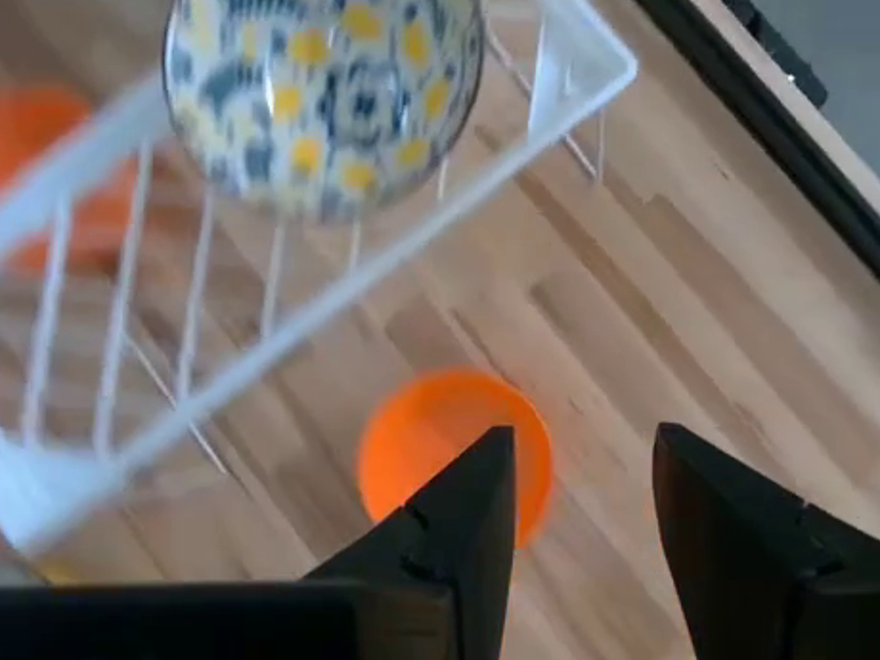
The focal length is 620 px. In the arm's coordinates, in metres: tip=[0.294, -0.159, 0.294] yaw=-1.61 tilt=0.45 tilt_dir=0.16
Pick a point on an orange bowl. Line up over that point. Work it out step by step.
Orange bowl: pixel (429, 421)
Going straight down, the gripper lands at: (587, 411)
Offset right in the image ≈ -0.104 m
Offset up in the image ≈ -0.007 m
Image right, in the arm's axes = (cos(yaw), sin(yaw)) = (cos(-1.61), sin(-1.61)) = (-0.039, -0.999)
Image up, in the arm's axes = (-sin(yaw), cos(yaw)) = (0.999, -0.039)
Move = offset right * image right + offset up * image up = -0.104 * (-0.039, -0.999) + (-0.007) * (0.999, -0.039) = (-0.003, 0.104) m
Target = tip + move = (0.294, -0.159) + (-0.003, 0.104) = (0.291, -0.055) m
Distance to move = sqrt((-0.003)^2 + 0.104^2) = 0.104 m
Lined up before moving (within 0.02 m)? 0.104 >= 0.02, so no
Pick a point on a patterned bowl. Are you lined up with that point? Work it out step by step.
Patterned bowl: pixel (322, 85)
Going straight down, the gripper lands at: (587, 411)
Offset right in the image ≈ -0.112 m
Offset up in the image ≈ 0.143 m
Image right, in the arm's axes = (cos(yaw), sin(yaw)) = (cos(-1.61), sin(-1.61)) = (-0.039, -0.999)
Image up, in the arm's axes = (-sin(yaw), cos(yaw)) = (0.999, -0.039)
Move = offset right * image right + offset up * image up = -0.112 * (-0.039, -0.999) + 0.143 * (0.999, -0.039) = (0.147, 0.106) m
Target = tip + move = (0.294, -0.159) + (0.147, 0.106) = (0.441, -0.053) m
Distance to move = sqrt(0.147^2 + 0.106^2) = 0.181 m
Lined up (within 0.02 m)? 0.181 >= 0.02, so no
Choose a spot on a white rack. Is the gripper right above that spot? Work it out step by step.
White rack: pixel (43, 475)
Going straight down, the gripper lands at: (587, 411)
Offset right in the image ≈ -0.250 m
Offset up in the image ≈ -0.028 m
Image right, in the arm's axes = (cos(yaw), sin(yaw)) = (cos(-1.61), sin(-1.61)) = (-0.039, -0.999)
Image up, in the arm's axes = (-sin(yaw), cos(yaw)) = (0.999, -0.039)
Move = offset right * image right + offset up * image up = -0.250 * (-0.039, -0.999) + (-0.028) * (0.999, -0.039) = (-0.018, 0.251) m
Target = tip + move = (0.294, -0.159) + (-0.018, 0.251) = (0.276, 0.092) m
Distance to move = sqrt((-0.018)^2 + 0.251^2) = 0.252 m
Lined up (within 0.02 m)? 0.252 >= 0.02, so no
